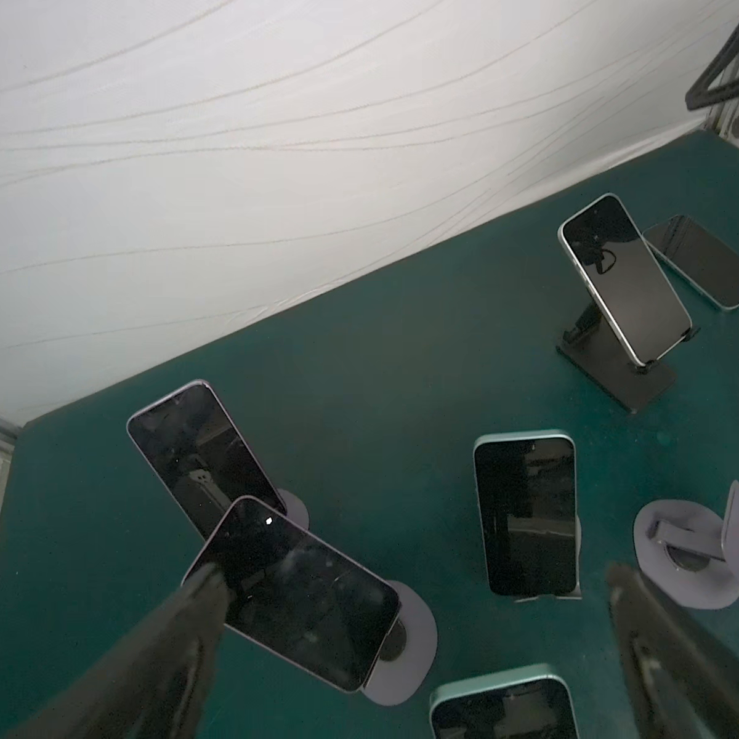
Prompt: Shifting the gripper to the camera's left: is that moving closer to the propped phone at [526, 473]?
Response: no

Prompt: Should a rope on the black phone stand at [588, 345] be pulled rightwards to centre it in the frame?
Response: no

